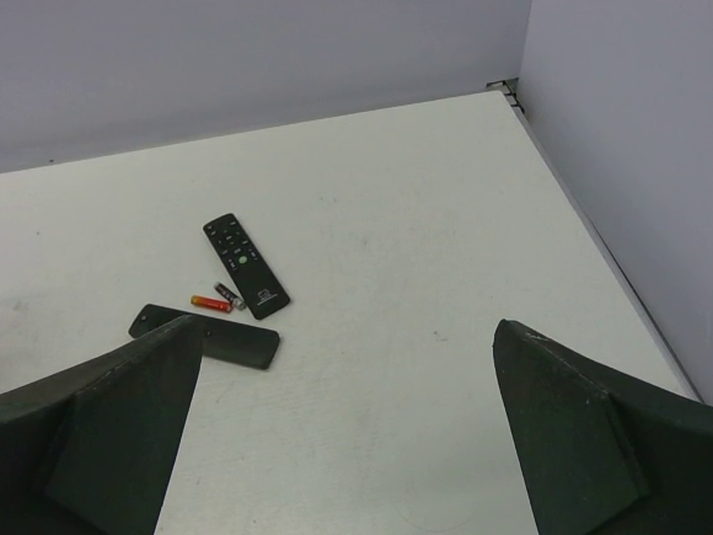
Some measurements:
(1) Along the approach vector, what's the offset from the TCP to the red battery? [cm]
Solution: Roughly 20.5 cm ahead of the tips.
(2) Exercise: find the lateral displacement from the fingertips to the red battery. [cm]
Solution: It comes to 14.0 cm to the left.
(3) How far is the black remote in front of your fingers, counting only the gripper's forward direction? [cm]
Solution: Approx. 24.3 cm.
